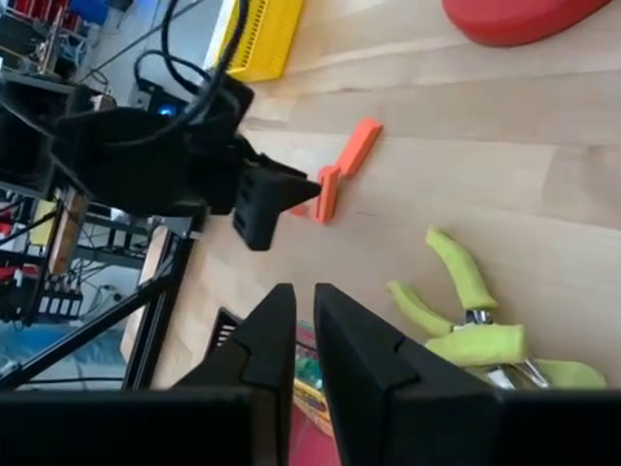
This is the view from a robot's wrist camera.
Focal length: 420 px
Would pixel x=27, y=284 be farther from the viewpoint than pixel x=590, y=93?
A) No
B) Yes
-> B) Yes
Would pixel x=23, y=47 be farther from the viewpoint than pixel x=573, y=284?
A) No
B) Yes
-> B) Yes
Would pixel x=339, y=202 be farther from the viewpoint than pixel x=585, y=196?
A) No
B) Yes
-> B) Yes
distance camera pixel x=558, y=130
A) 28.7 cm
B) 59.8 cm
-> A) 28.7 cm
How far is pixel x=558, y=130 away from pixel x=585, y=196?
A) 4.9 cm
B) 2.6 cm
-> A) 4.9 cm
